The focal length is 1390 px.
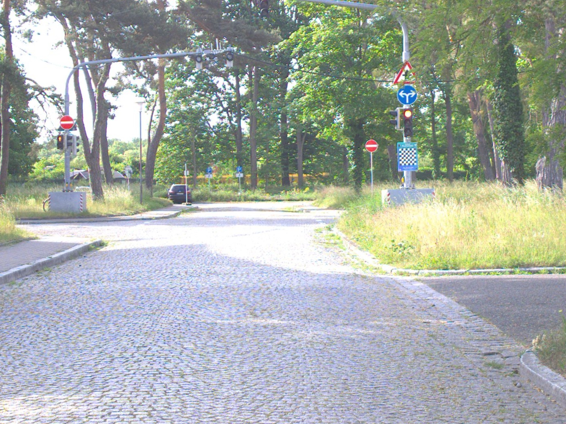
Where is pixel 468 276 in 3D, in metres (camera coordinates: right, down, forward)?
(2.96, 1.02, 22.23)

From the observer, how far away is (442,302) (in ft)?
58.2

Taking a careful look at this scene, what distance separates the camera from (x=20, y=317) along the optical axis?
1585 cm

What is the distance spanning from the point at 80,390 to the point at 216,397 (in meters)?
1.09

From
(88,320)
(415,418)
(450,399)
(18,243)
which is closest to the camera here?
(415,418)

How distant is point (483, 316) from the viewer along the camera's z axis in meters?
15.7

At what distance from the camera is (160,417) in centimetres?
891

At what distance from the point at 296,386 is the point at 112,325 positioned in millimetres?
4775

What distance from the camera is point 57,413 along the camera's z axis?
9.16m

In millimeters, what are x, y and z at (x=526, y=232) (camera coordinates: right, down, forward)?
(4115, 342, 23581)

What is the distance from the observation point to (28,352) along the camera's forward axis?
1269 cm

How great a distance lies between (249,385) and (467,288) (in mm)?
9411

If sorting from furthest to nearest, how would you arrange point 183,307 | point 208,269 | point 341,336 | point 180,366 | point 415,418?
point 208,269, point 183,307, point 341,336, point 180,366, point 415,418

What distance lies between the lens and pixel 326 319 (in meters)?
15.2

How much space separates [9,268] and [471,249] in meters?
7.78

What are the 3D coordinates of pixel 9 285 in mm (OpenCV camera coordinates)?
(-4127, 1108, 21028)

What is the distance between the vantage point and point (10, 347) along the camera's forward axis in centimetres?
1299

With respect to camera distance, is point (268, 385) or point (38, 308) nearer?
point (268, 385)

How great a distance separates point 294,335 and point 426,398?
3.70 m

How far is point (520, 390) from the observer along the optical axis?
1051 centimetres

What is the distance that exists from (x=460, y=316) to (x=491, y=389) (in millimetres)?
5711

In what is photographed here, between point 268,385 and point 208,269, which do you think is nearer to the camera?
point 268,385
